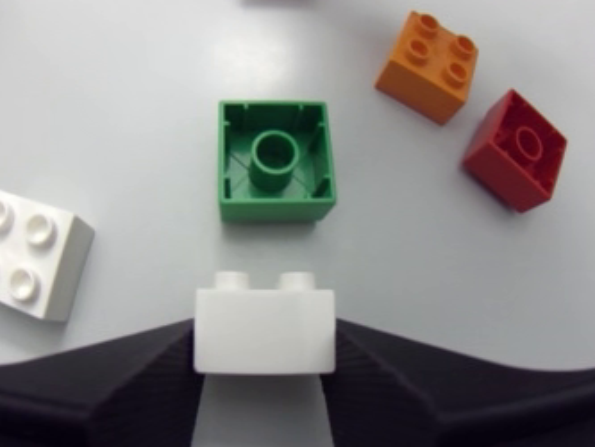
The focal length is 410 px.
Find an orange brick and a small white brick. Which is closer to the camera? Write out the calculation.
Orange brick: at (429, 65), depth ≈ 12.9 cm
Small white brick: at (265, 324), depth ≈ 9.0 cm
Comparison: 9.0 < 12.9
Closer to the camera: small white brick
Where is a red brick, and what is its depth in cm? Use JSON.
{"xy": [511, 149], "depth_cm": 12.4}
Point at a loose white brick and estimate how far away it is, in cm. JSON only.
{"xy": [29, 254], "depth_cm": 10.1}
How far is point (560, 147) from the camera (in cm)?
12.3
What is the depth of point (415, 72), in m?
0.127
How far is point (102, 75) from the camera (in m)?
0.138
